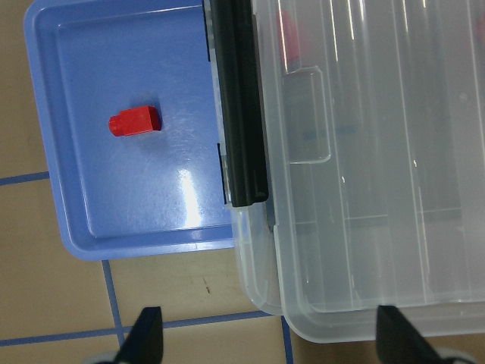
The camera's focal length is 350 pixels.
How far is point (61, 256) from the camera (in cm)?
49.5
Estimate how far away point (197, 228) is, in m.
0.480
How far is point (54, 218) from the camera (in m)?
0.487
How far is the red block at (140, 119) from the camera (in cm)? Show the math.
Physical size ≈ 6.1 cm
Endpoints: (109, 125), (158, 116)
Apparent size = √((158 - 109)² + (125 - 116)²) = 50 px
Distance = focal length × physical size / apparent size = 350 × 6.1 / 50 = 42.7 cm
